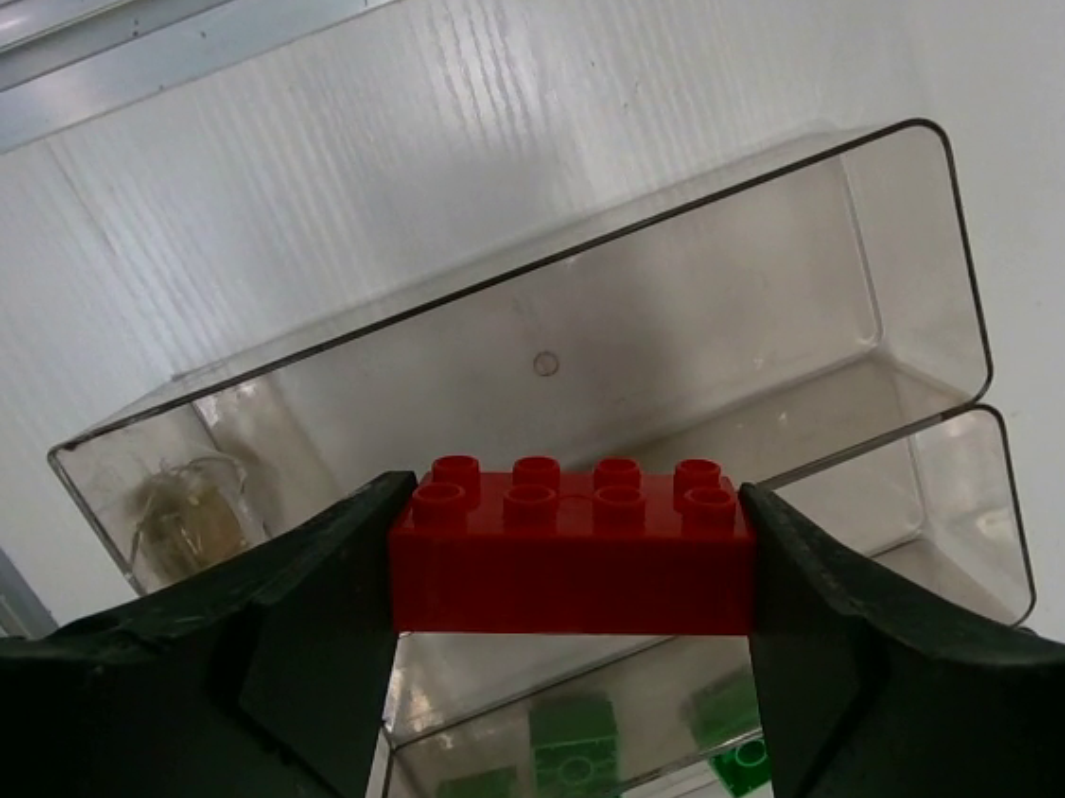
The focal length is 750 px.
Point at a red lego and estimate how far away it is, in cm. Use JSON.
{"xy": [532, 549], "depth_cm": 12.2}
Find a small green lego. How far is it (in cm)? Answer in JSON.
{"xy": [742, 766], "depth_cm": 27.9}
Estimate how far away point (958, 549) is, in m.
0.264
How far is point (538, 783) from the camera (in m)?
0.246
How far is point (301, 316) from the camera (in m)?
0.230
